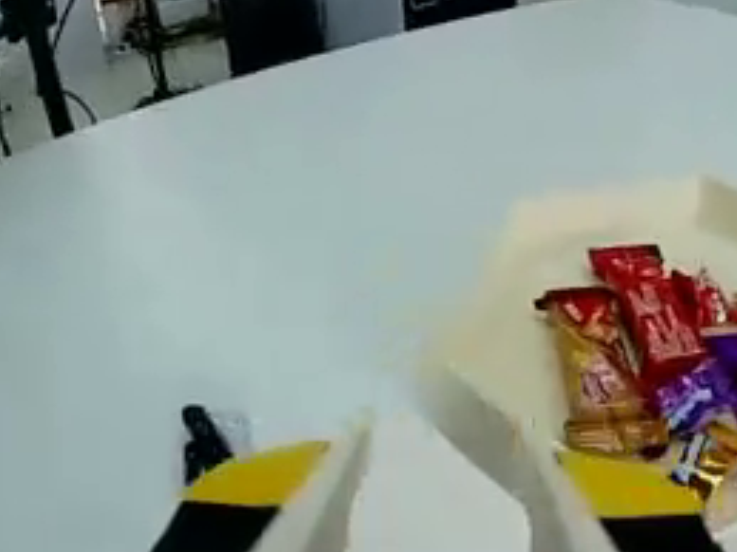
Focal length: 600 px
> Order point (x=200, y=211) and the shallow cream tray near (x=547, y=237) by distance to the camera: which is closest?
Going with the shallow cream tray near (x=547, y=237).
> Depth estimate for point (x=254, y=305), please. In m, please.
That's 0.300 meters.
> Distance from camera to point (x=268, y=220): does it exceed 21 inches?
no
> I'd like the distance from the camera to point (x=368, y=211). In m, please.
Approximately 0.361 meters.
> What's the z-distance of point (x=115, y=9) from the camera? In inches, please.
168.3 inches from the camera.
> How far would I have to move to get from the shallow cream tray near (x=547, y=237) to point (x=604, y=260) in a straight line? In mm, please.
Estimated: 31 millimeters.
